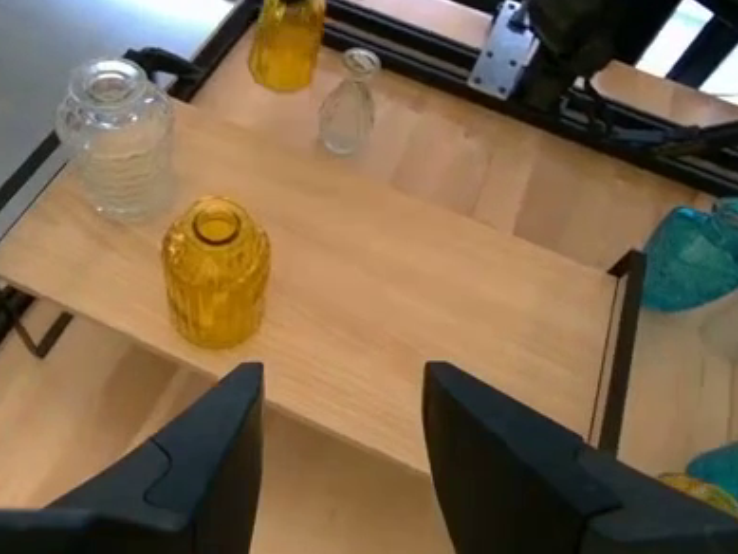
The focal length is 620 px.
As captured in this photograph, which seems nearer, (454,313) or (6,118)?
(454,313)

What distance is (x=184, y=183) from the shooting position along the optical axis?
444 mm

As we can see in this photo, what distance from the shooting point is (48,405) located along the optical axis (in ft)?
1.56

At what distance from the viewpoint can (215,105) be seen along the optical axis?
0.69 m

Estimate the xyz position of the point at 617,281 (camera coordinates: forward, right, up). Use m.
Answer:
(0.472, 0.177, -0.004)

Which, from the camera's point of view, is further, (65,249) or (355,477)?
(355,477)

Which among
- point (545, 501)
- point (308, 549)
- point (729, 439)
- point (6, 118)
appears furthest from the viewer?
point (6, 118)

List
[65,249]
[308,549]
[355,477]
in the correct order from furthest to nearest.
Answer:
[355,477] → [308,549] → [65,249]

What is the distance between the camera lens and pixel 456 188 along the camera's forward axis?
69.7cm

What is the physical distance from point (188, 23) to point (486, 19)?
4.669 feet

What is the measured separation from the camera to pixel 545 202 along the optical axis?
0.71 metres

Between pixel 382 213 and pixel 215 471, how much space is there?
407 mm

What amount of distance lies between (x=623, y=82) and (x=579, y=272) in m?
0.48

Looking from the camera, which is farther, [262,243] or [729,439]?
[729,439]

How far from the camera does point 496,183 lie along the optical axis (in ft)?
2.34

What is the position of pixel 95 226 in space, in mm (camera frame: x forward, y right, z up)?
(408, -191, 35)

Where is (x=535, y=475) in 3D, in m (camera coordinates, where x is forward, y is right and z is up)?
(0.070, 0.018, -0.022)

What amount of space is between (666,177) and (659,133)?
0.05 m

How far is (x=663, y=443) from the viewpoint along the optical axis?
585mm

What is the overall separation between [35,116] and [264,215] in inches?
60.72

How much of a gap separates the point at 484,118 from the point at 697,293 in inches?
12.00

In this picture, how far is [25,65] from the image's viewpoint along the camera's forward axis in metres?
1.73

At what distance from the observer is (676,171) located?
766 mm
